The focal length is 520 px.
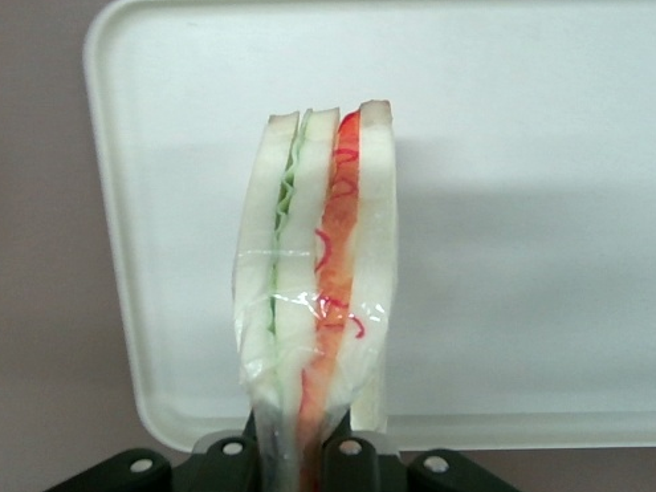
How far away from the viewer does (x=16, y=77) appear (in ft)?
0.920

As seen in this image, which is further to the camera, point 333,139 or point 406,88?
point 406,88

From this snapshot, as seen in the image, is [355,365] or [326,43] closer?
[355,365]

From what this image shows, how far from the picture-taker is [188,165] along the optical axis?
287mm

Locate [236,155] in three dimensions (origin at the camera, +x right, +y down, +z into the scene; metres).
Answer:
(-0.050, -0.050, 0.284)

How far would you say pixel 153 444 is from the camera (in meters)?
0.342

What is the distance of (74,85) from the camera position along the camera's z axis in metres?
0.280

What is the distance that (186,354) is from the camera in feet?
1.051

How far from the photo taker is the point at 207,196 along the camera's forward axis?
11.48 inches

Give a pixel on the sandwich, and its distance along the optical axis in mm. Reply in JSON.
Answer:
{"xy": [317, 303], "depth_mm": 138}

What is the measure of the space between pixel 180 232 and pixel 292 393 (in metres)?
0.189

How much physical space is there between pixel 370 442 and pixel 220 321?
20.5cm

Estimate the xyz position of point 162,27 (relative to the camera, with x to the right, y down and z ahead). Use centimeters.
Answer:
(-8.6, -11.3, 26.7)

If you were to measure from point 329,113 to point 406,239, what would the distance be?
11.7cm

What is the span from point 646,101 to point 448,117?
0.105 m

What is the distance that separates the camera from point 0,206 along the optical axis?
0.301m

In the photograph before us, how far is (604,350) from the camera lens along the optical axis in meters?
0.306

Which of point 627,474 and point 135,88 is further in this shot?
point 627,474
